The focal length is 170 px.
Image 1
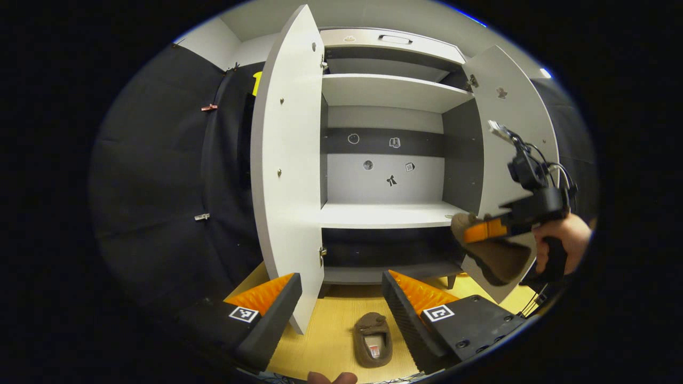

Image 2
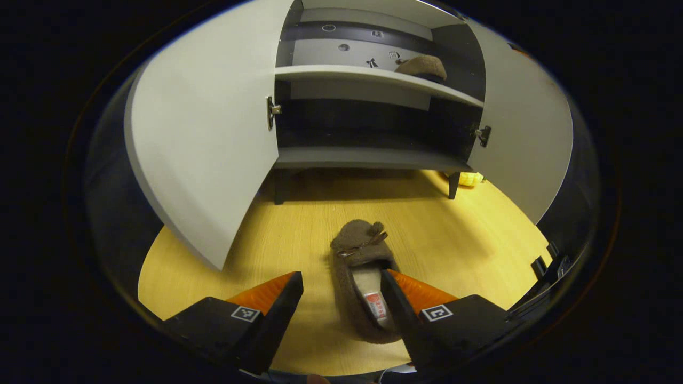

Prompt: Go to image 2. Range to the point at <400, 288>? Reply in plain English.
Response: The point at <400, 288> sits 104 millimetres from the camera.

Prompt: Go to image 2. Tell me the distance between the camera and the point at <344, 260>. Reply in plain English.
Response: Seen from the camera, the point at <344, 260> lies at a depth of 200 millimetres.

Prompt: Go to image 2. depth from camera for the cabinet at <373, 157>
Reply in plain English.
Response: Looking through the camera, the cabinet at <373, 157> is about 321 millimetres away.

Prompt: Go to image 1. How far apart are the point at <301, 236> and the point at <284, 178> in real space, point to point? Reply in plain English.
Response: Between the point at <301, 236> and the point at <284, 178>, the distance is 119 millimetres.

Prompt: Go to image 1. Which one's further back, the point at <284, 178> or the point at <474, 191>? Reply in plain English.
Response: Of the two, the point at <284, 178> and the point at <474, 191>, the farther is the point at <474, 191>.

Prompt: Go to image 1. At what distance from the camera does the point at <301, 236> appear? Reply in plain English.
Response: From where the picture was taken, the point at <301, 236> is about 267 millimetres away.

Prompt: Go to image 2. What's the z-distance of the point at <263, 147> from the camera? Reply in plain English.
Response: Seen from the camera, the point at <263, 147> lies at a depth of 220 millimetres.

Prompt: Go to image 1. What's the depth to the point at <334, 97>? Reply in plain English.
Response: The z-distance from the camera to the point at <334, 97> is 529 millimetres.

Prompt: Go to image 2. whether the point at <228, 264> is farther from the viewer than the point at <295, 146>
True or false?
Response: False

